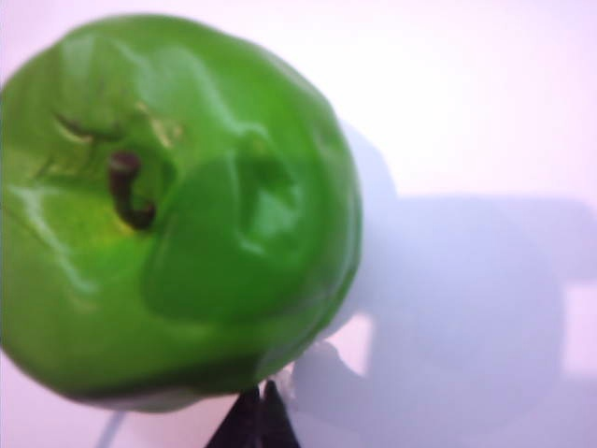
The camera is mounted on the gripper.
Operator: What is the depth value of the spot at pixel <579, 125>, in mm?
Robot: That's 124 mm.
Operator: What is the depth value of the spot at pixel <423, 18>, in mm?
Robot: That's 134 mm.
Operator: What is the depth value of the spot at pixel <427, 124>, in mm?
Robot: That's 131 mm.
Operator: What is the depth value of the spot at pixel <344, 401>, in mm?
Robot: That's 128 mm.
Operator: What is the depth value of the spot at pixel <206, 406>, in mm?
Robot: That's 135 mm.
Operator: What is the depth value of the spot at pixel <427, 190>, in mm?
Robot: That's 129 mm.
